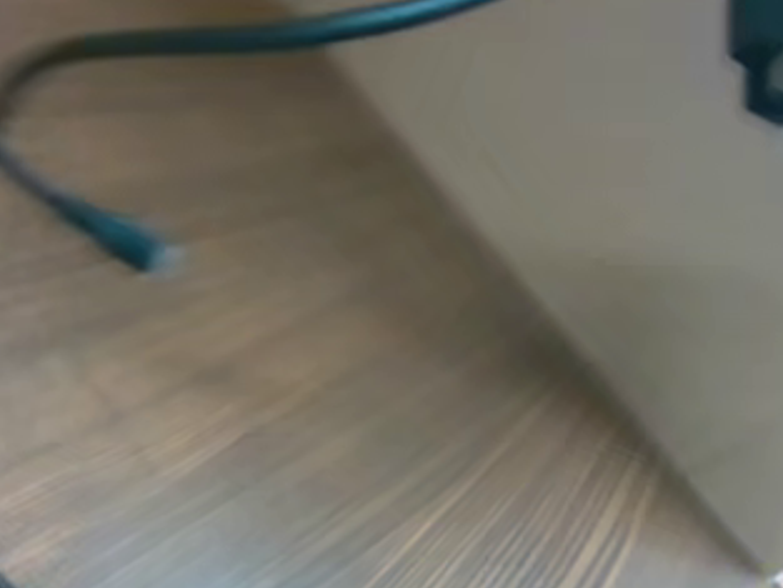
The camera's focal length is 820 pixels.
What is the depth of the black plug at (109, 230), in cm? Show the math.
True size ≈ 8.2 cm
Endpoints: (57, 198), (170, 267)
Size in pixels = √((170 - 57)² + (267 - 198)²) = 132 px
Distance from the camera = focal length · true size / size in pixels = 820 · 8.2 / 132 = 50.9 cm
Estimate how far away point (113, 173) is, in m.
0.56
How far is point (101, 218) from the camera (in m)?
0.54
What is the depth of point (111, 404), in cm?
46.6
